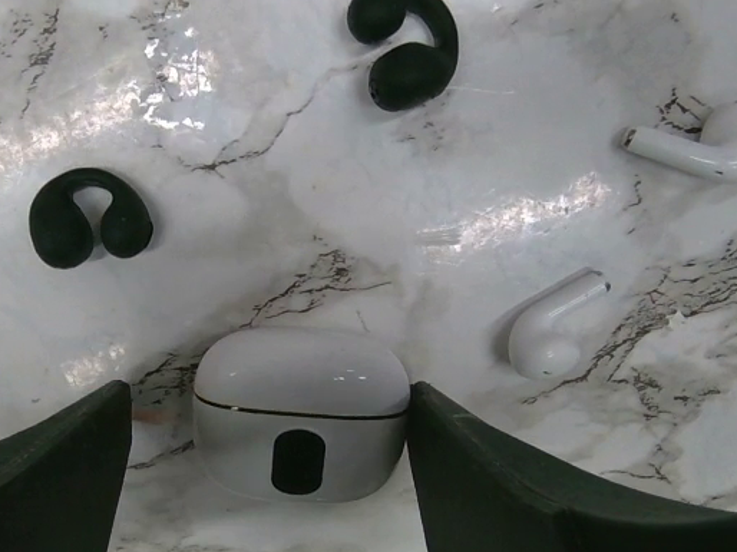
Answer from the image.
**Question:** State whether the white earbud at pixel (541, 353) appears left or right of the gripper.
**Answer:** right

**Question:** Quick one: fingertip distance to the white charging case at pixel (298, 409)?
**Answer:** 2.0 cm

